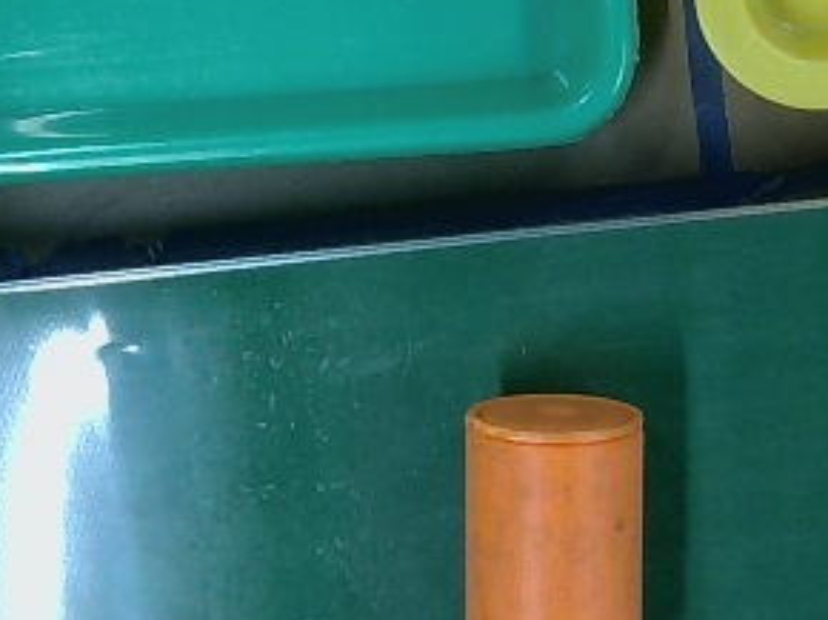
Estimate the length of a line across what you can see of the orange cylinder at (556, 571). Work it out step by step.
Physical span ≈ 4.5 cm
Opposite edges: (466, 571), (640, 571)
Span in the image = 640 - 466 = 174 px
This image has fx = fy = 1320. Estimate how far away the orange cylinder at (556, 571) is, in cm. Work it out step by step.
Distance from the camera = focal length × physical span / span in the image = 1320 × 4.5 / 174 = 34.1 cm
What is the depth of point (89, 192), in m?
0.416
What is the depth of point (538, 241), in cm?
35.4
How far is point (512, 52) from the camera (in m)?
0.411
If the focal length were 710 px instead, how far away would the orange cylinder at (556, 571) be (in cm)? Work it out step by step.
Distance from the camera = focal length × physical span / span in the image = 710 × 4.5 / 174 = 18.4 cm
